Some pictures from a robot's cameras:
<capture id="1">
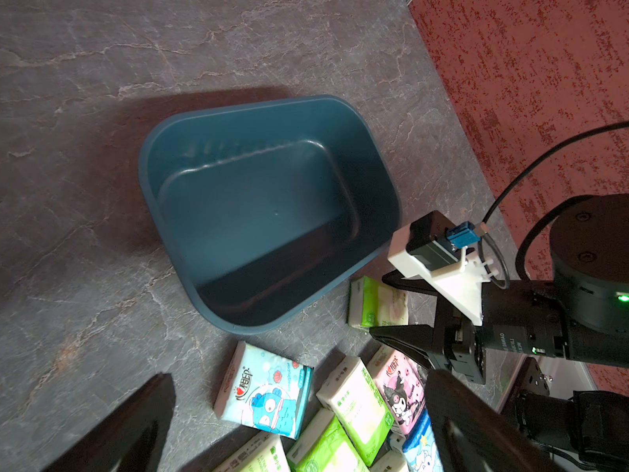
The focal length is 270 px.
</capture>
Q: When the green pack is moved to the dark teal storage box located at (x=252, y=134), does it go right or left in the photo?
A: left
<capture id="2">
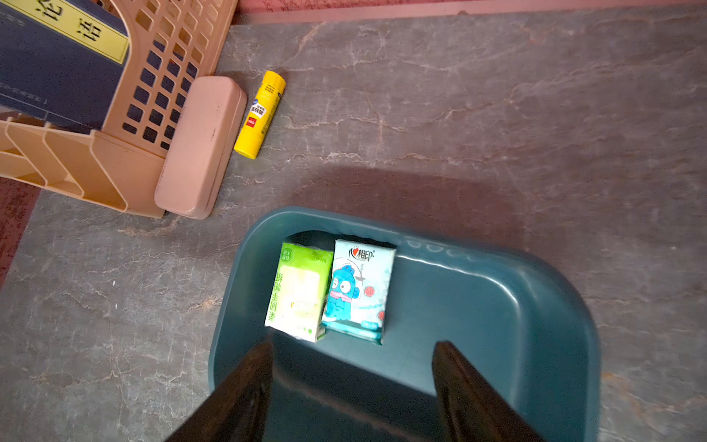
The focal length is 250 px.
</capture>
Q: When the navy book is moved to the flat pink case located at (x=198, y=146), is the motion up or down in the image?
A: down
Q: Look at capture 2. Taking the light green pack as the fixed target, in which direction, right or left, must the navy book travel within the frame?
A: right
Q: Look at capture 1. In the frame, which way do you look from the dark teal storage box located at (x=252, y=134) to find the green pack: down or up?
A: down
